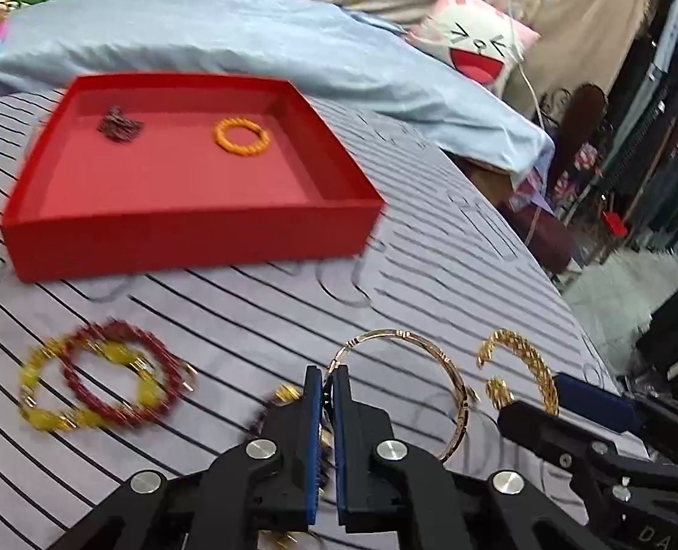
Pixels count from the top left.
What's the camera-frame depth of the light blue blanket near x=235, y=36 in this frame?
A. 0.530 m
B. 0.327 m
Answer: A
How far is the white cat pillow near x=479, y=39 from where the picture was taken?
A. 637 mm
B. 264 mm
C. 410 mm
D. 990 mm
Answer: D
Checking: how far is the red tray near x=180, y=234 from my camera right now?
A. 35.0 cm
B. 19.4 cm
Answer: B
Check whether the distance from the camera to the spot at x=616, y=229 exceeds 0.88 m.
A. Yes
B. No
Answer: A
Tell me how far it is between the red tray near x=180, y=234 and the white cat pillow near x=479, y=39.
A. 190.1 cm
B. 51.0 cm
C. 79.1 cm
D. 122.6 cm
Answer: D
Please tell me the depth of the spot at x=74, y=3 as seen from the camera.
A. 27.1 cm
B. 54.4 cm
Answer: B
